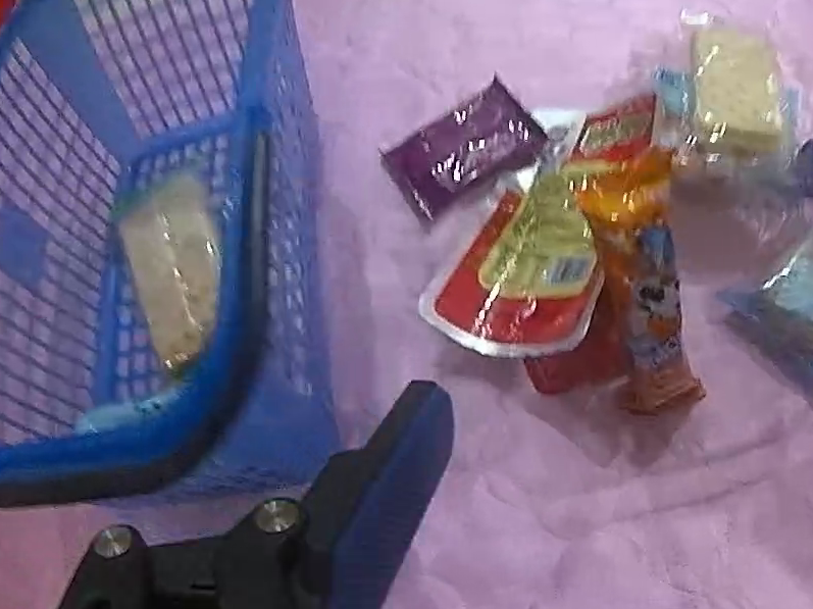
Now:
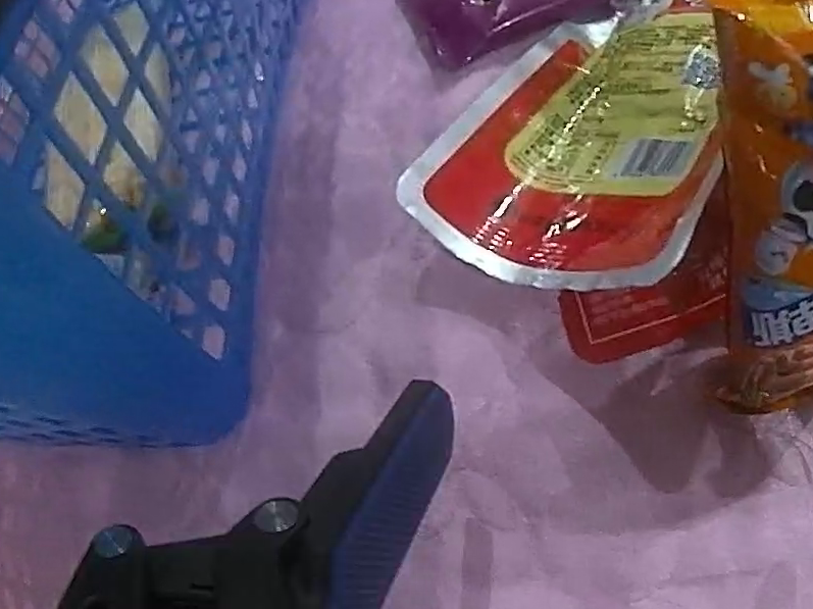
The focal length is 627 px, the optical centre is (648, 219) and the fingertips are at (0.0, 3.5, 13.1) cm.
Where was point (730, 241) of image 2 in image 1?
[616, 316]
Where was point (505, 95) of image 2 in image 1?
[473, 237]
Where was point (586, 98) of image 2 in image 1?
[523, 231]
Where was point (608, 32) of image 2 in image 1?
[532, 178]
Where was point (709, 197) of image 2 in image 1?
[599, 295]
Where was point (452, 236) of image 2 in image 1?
[456, 332]
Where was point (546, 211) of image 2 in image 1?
[510, 310]
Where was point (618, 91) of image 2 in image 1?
[543, 225]
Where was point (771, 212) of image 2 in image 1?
[631, 302]
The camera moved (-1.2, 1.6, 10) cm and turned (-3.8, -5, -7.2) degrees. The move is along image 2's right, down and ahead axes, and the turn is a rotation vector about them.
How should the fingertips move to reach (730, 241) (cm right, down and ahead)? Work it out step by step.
Same point in image 1: (616, 316)
Lens distortion: small
Without the rotation = (616, 316) rotated by (3.8, 5, 7.2) degrees = (661, 272)
Shift in x = 661 − 730 = -69 px
Pixels from centre = 661 − 648 = 13 px
Depth = (focal length × move right − pixels from centre × move ahead) / shift = (627 × (-1.2) − 13 × 10) / (-69) = (-752.4 − 130) / (-69) = -882.4 / (-69) = 12.8 cm
Right of the camera = (x − centre x) × depth / focal length = (730 − 648) × 12.8 / 627 = 1.7 cm
Down from the camera = (y − centre y) × depth / focal length = (241 − 219) × 12.8 / 627 = 0.4 cm
From the fingertips = (right, down, depth) − fingertips = (1.7, 0.4, 12.8) − (0.0, 3.5, 13.1) = (1.7, -3.1, -0.3) cm
Is that point where the fingertips would close? no
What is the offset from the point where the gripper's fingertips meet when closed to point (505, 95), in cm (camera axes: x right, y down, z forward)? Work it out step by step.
Same point in image 1: (473, 237)
Lens distortion: small
Without the rotation = (473, 237) rotated by (3.8, 5, 7.2) degrees = (532, 177)
Shift in y = 177 − 95 = 82 px
Pixels from centre = 177 − 219 = -42 px
Depth = (focal length × move down − pixels from centre × move ahead) / shift = (627 × 1.6 − (-42) × 10) / 82 = (1003.2 − (-420)) / 82 = 1423.2 / 82 = 17.4 cm
Right of the camera ≈ -4.1 cm
Down from the camera ≈ -3.5 cm
From the fingertips = (right, down, depth) − fingertips = (-4.1, -3.5, 17.4) − (0.0, 3.5, 13.1) = (-4.1, -7.0, 4.3) cm
Is that point where the fingertips would close? no
